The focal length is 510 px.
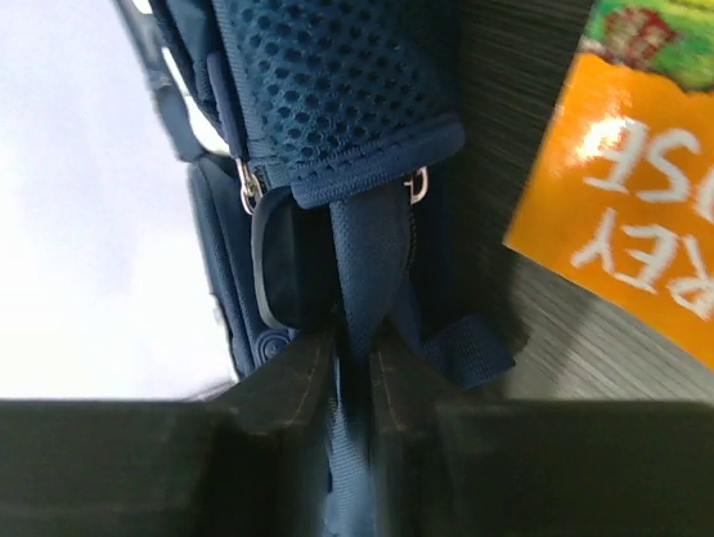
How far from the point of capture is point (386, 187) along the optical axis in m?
0.116

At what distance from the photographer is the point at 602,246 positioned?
0.118m

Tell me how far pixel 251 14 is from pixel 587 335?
13.6 centimetres

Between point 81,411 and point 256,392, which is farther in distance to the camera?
point 256,392

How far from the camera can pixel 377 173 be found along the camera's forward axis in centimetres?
10.9

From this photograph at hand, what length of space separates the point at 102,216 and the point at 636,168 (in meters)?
0.562

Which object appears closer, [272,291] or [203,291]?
[272,291]

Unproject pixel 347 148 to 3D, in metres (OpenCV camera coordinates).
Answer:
(-0.002, -0.026, 0.109)

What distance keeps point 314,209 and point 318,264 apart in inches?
0.56

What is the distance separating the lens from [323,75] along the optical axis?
0.105m

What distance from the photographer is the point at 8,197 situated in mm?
490

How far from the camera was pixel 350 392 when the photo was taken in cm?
12.4

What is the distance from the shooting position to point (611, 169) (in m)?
0.110

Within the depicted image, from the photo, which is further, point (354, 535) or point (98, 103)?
point (98, 103)

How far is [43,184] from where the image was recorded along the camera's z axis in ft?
1.642

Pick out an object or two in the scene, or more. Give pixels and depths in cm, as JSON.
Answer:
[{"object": "navy webbing strap", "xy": [364, 259], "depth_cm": 11.6}]

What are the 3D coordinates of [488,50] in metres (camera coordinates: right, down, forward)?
(0.042, -0.070, 0.160)

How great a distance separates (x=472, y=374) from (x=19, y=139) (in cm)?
48.7
